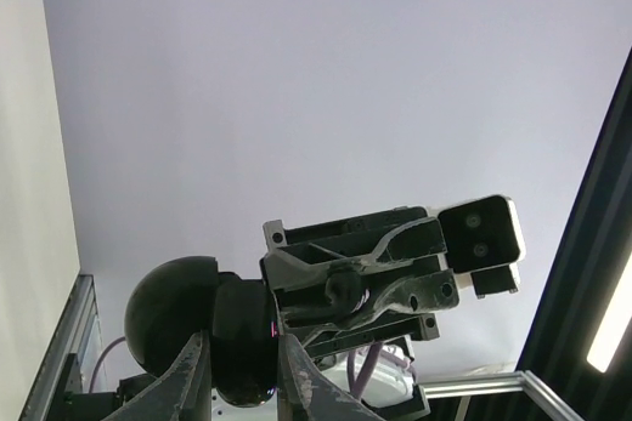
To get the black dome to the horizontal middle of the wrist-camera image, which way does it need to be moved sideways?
Right.
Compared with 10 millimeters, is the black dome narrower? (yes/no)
No.
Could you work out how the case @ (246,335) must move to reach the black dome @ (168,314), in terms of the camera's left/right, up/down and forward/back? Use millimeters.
23 millimeters to the left, 5 millimeters up, 11 millimeters forward.
